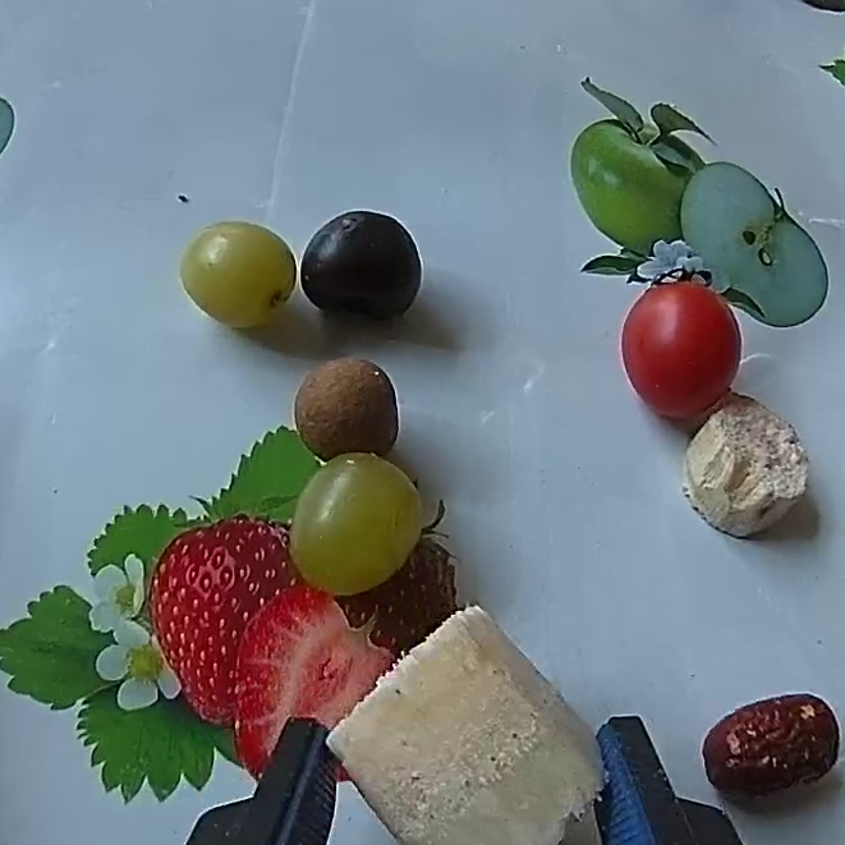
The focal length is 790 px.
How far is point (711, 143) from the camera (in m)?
0.232
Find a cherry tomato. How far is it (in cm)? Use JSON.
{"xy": [680, 334], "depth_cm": 17.5}
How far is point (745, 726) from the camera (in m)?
0.146
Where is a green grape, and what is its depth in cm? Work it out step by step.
Pixel: (354, 531)
Endpoints: (320, 588), (389, 461)
Apparent size = √((389 − 320)² + (588 − 461)²) = 145 px
Physical size ≈ 2.7 cm
Depth = focal length × physical size ÷ apparent size = 790 × 2.7 ÷ 145 = 14.7 cm
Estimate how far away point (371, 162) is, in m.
0.197
